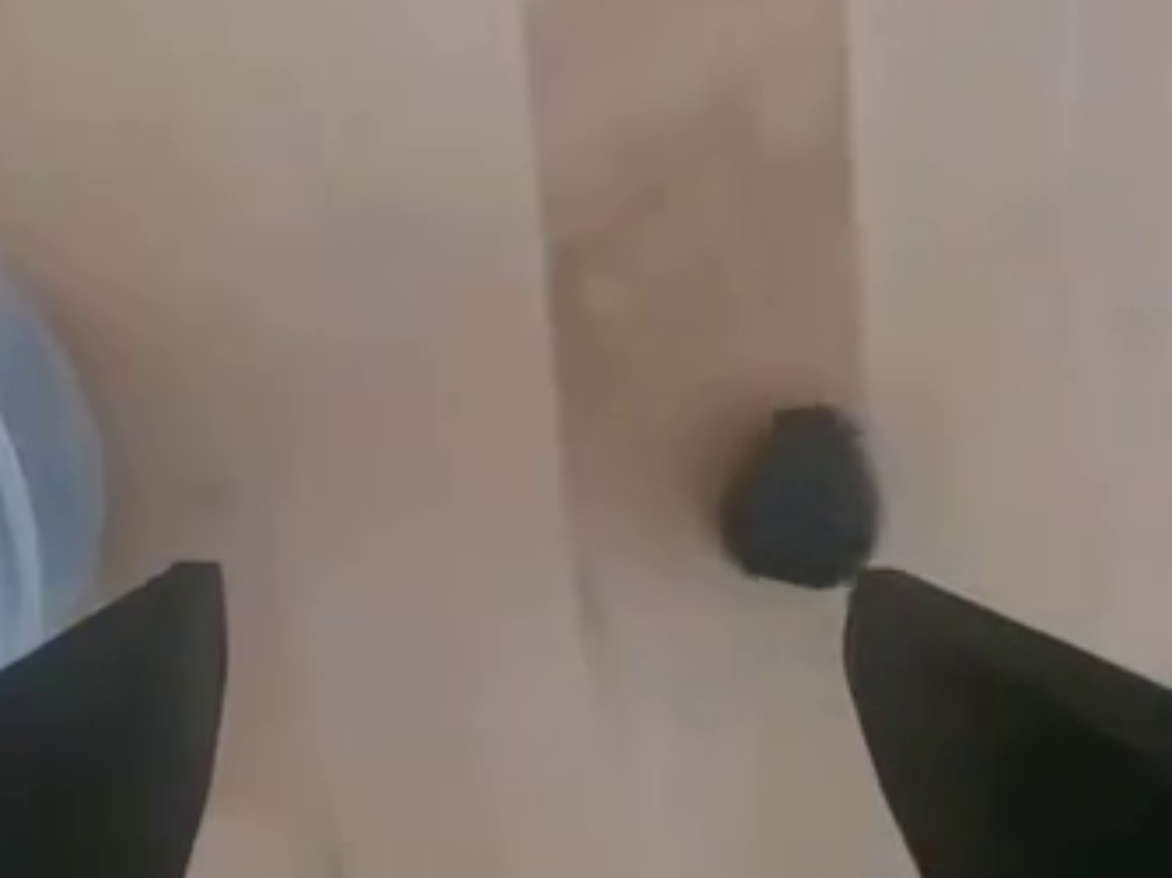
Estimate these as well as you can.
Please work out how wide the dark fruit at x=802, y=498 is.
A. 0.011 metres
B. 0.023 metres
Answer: B
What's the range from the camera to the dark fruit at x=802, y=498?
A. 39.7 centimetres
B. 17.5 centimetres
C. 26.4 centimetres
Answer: B
